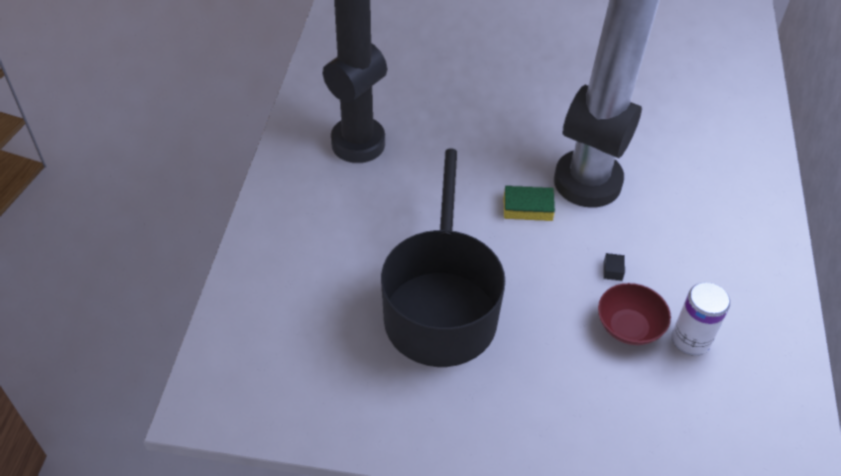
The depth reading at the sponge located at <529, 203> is 1.67 m.
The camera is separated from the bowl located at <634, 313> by 1.55 m.
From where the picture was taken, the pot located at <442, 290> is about 1.57 m away.
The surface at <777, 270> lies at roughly 1.62 m from the camera.
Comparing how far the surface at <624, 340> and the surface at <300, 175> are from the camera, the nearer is the surface at <624, 340>.
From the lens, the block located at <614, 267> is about 1.59 m away.
